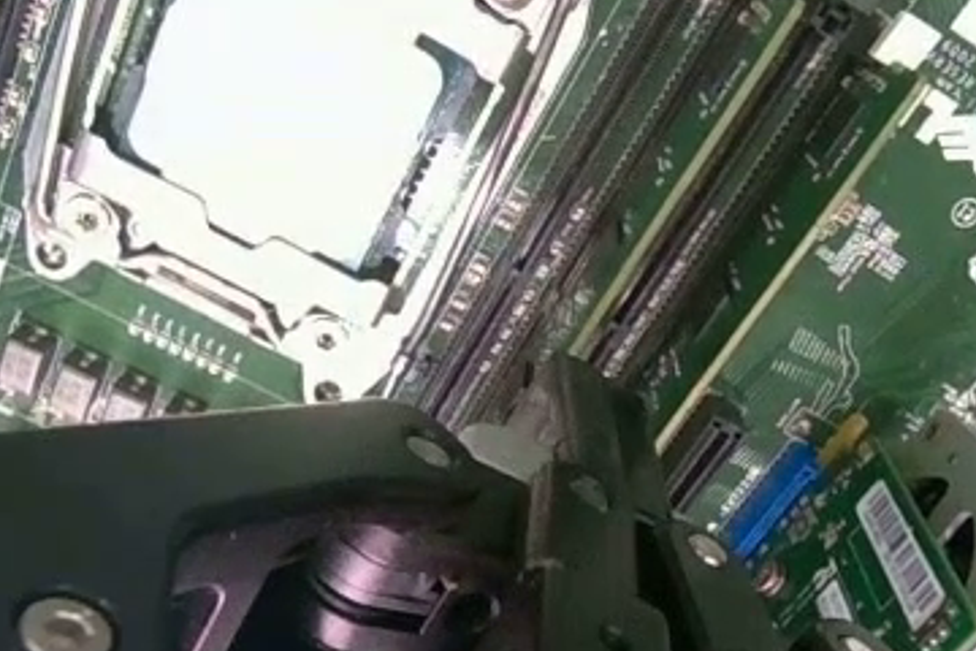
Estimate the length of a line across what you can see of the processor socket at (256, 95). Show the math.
Real size ~ 7.5 cm
Opposite edges: (72, 53), (515, 156)
Size in the image = sqrt((515 - 72)**2 + (156 - 53)**2) = 455 px
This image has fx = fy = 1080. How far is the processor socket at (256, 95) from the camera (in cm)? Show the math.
Distance = focal length * real size / size in the image = 1080 * 7.5 / 455 = 17.8 cm
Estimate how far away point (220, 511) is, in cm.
9.2
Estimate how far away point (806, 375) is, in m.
0.204
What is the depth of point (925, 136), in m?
0.180
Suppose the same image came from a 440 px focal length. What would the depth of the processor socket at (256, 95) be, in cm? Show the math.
Distance = focal length * real size / size in the image = 440 * 7.5 / 455 = 7.3 cm
